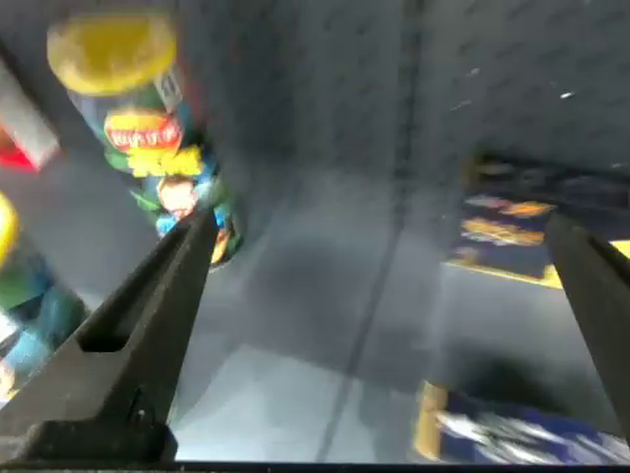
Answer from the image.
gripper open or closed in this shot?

The gripper is open, with a wide gap between its jaws.

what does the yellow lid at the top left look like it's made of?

It looks like plastic.

Depth to the surface at column 498, row 434, please.

About 206 mm.

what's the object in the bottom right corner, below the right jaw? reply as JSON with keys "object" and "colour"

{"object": "box or packet", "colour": "dark blue with a yellowish end"}

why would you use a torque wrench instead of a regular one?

It lets you tighten a bolt to a set torque so you don't over- or under-tighten it.

How far back from the blue box at column 502, row 237 is the surface at column 257, row 255 along the optical axis?

About 110 mm.

The can at column 151, row 118 — depth?

About 281 mm.

